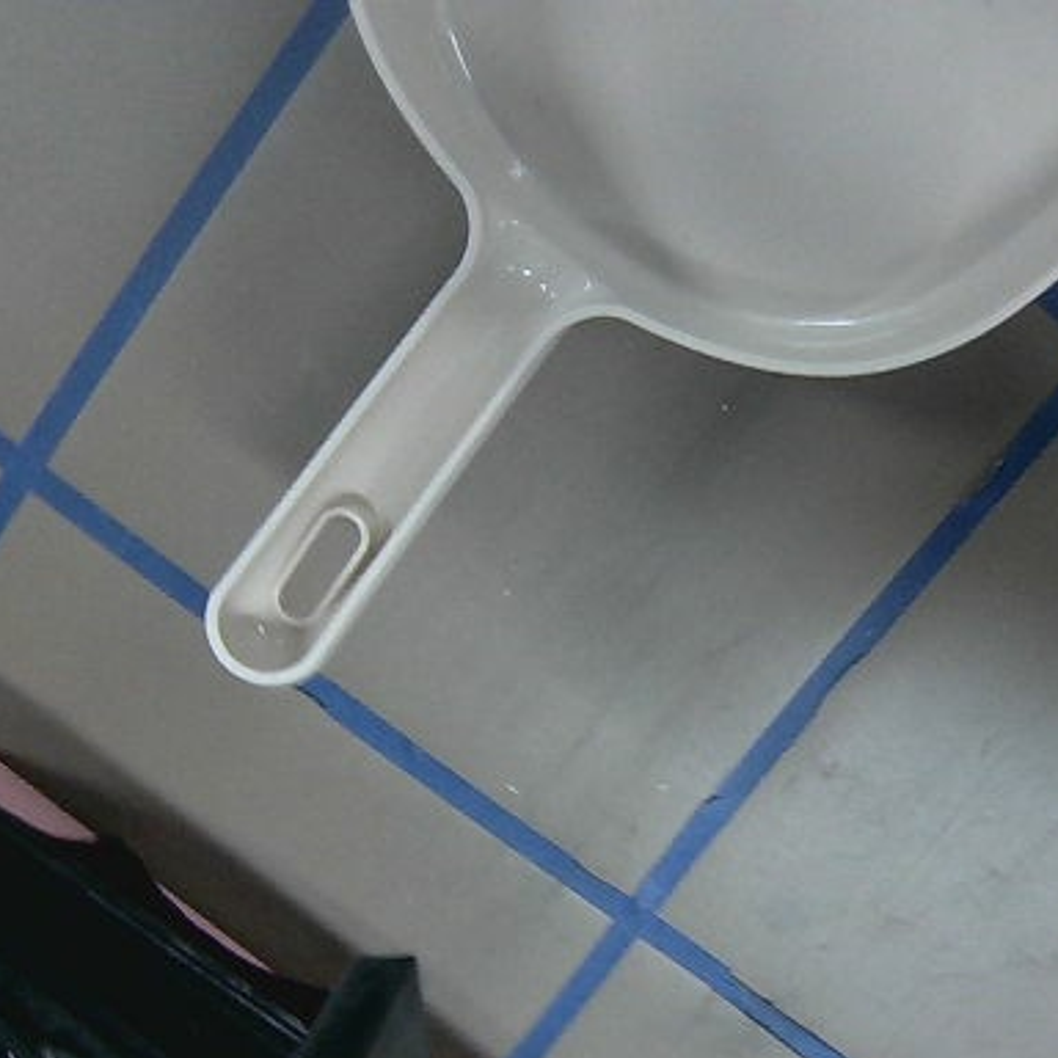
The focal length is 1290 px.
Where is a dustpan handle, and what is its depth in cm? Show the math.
Pixel: (403, 442)
Endpoints: (232, 671), (550, 251)
Span in the image = sqrt((550 - 232)**2 + (671 - 251)**2) = 527 px
Real span ~ 12.9 cm
Distance = focal length * real span / span in the image = 1290 * 12.9 / 527 = 31.6 cm
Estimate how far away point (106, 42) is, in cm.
36.8
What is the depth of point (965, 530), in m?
0.398
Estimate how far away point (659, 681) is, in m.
0.411
